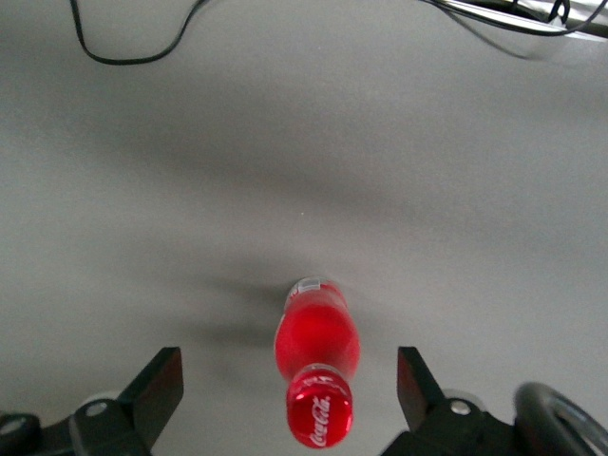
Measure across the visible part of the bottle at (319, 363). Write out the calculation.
Real span ~ 4.5 cm
Endpoints: (276, 363), (357, 363)
Span in the image = 357 - 276 = 81 px
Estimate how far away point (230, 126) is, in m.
0.32
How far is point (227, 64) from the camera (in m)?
0.32
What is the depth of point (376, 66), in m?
0.32
